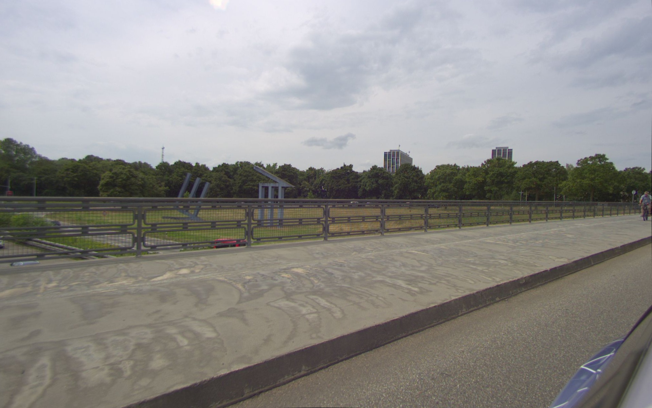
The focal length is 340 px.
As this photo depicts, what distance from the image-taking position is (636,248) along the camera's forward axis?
10.4 m

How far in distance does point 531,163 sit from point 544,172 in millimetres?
3687

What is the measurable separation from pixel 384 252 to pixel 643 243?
10.0 metres

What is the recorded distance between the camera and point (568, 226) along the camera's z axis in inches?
581

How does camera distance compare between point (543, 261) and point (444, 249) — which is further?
point (444, 249)

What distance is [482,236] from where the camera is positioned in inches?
416

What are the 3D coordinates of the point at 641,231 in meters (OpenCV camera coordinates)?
(12.96, 1.21, 13.65)

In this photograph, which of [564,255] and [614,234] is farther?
[614,234]

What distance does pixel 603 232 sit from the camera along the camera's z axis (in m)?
12.8

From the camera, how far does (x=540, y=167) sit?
7349 cm

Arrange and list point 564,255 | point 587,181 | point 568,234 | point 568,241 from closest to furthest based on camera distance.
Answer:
point 564,255 → point 568,241 → point 568,234 → point 587,181

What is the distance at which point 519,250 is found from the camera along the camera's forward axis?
809 centimetres

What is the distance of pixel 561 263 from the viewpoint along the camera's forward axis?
6788mm

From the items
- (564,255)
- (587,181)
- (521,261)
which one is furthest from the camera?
(587,181)

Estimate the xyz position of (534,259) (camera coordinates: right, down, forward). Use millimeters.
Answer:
(4478, 1208, 7086)

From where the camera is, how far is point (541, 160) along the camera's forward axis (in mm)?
74596

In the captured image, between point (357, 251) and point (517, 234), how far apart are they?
7.06 m

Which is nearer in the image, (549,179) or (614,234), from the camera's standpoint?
(614,234)

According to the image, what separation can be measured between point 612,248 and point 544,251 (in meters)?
2.50

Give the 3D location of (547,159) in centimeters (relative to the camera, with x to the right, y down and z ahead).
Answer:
(5101, -874, 7596)

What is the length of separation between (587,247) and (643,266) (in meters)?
1.39

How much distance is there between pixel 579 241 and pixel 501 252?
4.10 m

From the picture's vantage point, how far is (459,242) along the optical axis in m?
9.11
